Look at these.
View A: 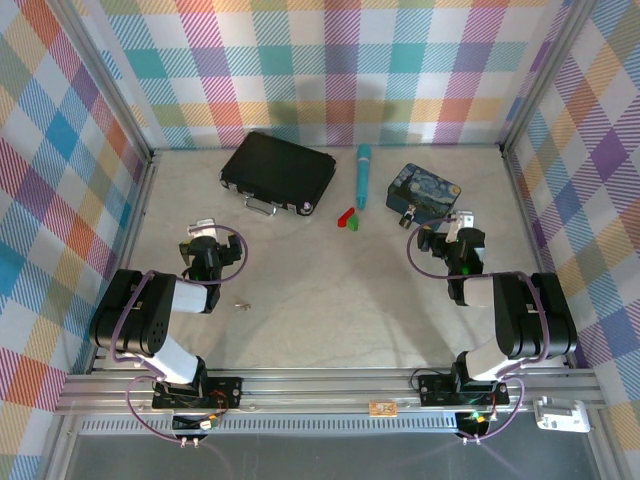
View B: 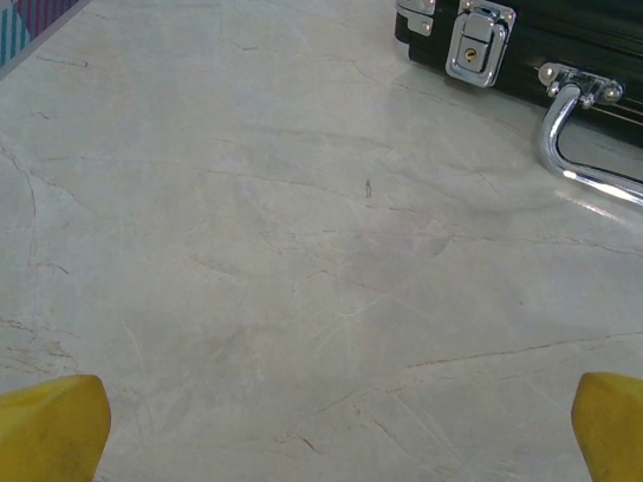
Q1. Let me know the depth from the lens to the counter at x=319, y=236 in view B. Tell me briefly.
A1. Roughly 0.192m.

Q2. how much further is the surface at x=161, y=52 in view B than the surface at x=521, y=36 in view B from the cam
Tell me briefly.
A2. Around 0.084m deeper.

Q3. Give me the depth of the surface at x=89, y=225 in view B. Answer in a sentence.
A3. The surface at x=89, y=225 in view B sits about 0.201m away.

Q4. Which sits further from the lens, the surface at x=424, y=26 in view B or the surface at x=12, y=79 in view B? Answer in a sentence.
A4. The surface at x=12, y=79 in view B is farther.

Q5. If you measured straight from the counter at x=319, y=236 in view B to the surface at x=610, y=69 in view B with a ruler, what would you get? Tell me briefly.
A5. 0.142m

